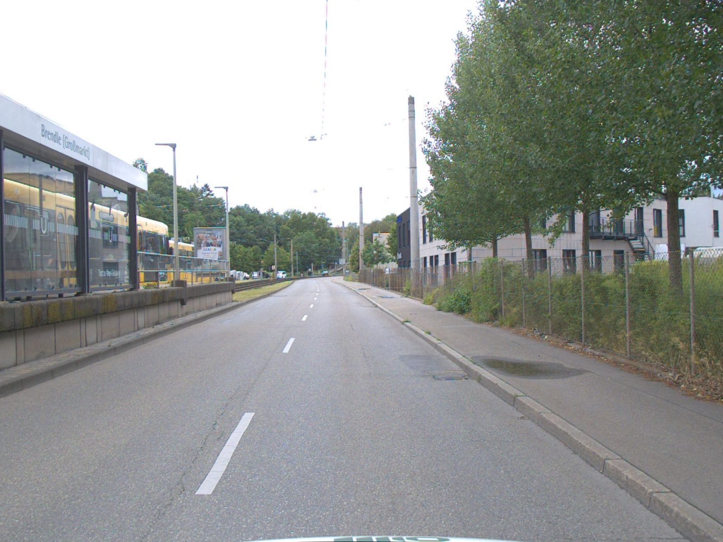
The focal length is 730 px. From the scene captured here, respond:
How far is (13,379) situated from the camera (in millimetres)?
9281

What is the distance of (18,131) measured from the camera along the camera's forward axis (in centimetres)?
1039

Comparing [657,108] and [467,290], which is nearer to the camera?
[657,108]

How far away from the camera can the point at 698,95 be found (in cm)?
781

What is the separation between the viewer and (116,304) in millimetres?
14761

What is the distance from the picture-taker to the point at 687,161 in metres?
9.99

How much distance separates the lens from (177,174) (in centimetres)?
2209

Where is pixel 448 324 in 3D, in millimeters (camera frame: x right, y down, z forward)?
(2375, 1390, 19870)

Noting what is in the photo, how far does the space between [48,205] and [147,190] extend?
2688mm

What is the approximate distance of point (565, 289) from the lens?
46.7 feet

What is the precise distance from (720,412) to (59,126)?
34.2 feet

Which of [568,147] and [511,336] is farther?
[511,336]

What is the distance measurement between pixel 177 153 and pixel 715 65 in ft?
55.1

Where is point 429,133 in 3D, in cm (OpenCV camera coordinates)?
(270, -517, 2885)

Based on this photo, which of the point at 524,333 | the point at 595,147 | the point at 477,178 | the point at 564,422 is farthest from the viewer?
the point at 477,178

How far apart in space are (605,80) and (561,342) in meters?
5.17

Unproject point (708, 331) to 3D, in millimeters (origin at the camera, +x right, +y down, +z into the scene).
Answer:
(4251, 708, 8992)

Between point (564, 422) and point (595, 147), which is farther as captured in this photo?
point (595, 147)

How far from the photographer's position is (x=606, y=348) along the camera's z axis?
12247mm

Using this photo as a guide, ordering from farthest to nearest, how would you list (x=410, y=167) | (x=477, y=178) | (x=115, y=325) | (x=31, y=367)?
(x=410, y=167)
(x=477, y=178)
(x=115, y=325)
(x=31, y=367)

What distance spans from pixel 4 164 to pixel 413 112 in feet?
126

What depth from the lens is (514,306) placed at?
1823 centimetres

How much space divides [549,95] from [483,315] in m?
7.47
